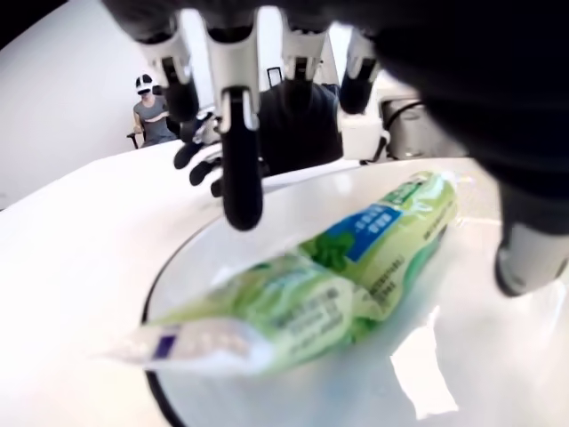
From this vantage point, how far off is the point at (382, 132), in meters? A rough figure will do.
0.19
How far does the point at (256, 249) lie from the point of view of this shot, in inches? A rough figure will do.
5
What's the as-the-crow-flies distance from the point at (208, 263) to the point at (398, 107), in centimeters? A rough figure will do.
13
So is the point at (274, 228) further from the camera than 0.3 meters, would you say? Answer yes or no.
no
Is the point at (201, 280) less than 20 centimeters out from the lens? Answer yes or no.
yes
